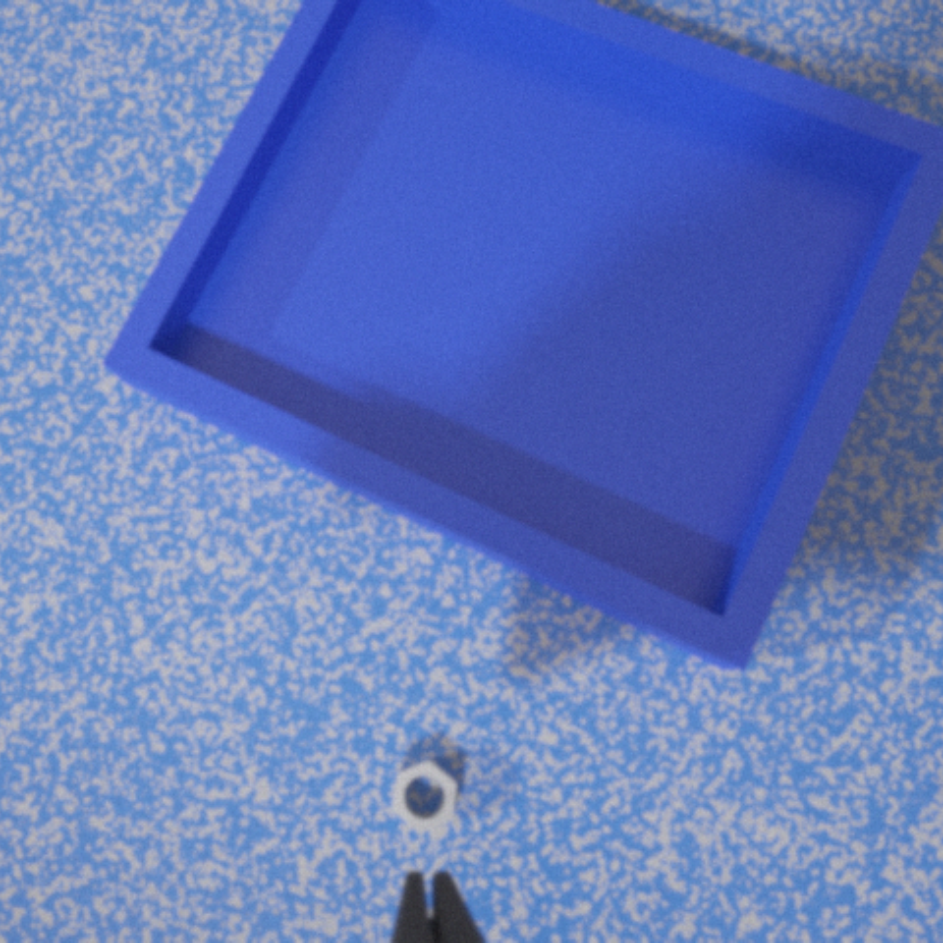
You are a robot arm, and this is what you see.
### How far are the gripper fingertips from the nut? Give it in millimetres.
36 mm

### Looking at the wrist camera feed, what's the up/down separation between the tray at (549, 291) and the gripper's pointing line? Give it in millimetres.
72 mm up

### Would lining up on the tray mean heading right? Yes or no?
yes

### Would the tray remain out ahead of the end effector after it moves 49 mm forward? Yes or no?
yes

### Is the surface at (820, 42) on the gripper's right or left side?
right

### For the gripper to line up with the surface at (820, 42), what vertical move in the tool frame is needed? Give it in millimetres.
117 mm up

